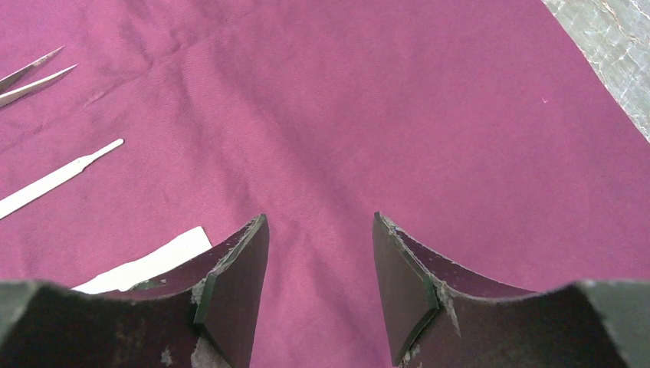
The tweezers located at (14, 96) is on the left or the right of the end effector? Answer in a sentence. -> With the gripper as reference, the tweezers located at (14, 96) sits to the left.
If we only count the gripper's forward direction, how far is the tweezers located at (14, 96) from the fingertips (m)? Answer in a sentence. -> The forward distance from the fingertips along the gripper's axis to the tweezers located at (14, 96) is 0.115 meters.
